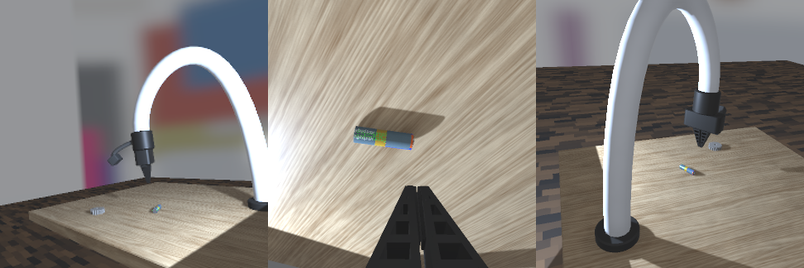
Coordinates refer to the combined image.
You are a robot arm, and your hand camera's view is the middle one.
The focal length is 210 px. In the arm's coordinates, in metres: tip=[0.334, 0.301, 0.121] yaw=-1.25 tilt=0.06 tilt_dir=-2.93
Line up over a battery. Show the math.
Battery: pixel (383, 138)
Going straight down, the gripper lands at: (410, 112)
Error right in the image: about -0.023 m
Error up in the image: about -0.018 m
Image right, in the arm's axes = (cos(yaw), sin(yaw)) = (cos(-1.25), sin(-1.25)) = (0.315, -0.949)
Image up, in the arm's axes = (-sin(yaw), cos(yaw)) = (0.949, 0.315)
Move = error right * image right + error up * image up = -0.023 * (0.315, -0.949) + (-0.018) * (0.949, 0.315) = (-0.024, 0.016) m
Target = tip + move = (0.334, 0.301) + (-0.024, 0.016) = (0.310, 0.317) m
Length of the move = sqrt((-0.024)^2 + 0.016^2) = 0.029 m
Lined up to begin with (within 0.02 m)? 0.029 >= 0.02, so no
